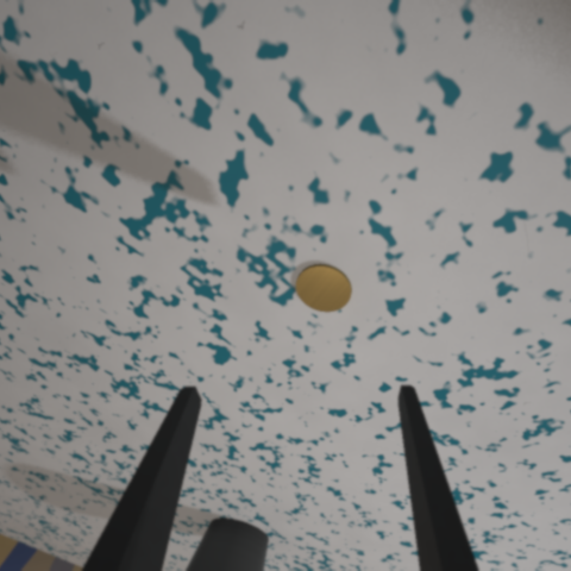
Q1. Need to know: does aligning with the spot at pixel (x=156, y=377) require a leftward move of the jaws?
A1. Yes

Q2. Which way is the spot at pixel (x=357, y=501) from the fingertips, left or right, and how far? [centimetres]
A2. right by 3.1

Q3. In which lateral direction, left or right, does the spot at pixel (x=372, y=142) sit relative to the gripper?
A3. right

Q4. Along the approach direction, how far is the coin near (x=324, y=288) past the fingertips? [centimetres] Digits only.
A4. 5.6

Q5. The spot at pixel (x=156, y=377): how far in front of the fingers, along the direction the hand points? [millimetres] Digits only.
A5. 68

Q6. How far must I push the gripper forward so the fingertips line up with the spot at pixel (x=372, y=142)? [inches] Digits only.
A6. 2.4

